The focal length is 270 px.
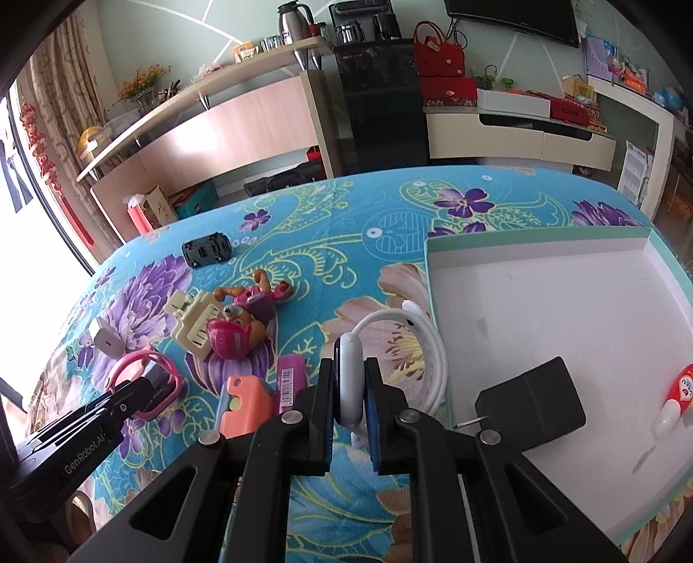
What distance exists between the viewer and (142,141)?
3.726 feet

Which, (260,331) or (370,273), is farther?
(370,273)

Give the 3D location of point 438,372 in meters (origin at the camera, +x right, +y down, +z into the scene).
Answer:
(0.045, 0.035, 0.117)

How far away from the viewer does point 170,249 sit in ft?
1.11

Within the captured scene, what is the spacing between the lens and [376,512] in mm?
103

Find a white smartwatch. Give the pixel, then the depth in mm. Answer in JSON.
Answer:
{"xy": [349, 381], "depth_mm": 98}

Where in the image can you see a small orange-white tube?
(676, 399)

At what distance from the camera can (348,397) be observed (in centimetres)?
9.6

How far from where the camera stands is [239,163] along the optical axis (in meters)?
1.26

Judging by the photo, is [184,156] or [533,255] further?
[184,156]

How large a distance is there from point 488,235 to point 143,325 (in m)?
0.36

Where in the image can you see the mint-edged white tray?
(438, 302)

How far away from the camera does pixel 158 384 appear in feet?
0.56

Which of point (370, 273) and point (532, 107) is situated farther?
point (532, 107)

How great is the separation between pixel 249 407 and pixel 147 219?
55.52 inches

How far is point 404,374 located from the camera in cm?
15.7

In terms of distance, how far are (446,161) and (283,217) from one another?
1.22 m

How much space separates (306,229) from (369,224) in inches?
2.64

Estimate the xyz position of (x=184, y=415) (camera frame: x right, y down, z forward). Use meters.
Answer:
(-0.124, 0.091, 0.163)

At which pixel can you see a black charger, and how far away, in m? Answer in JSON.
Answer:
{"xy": [533, 399], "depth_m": 0.098}

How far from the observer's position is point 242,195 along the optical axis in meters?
1.49
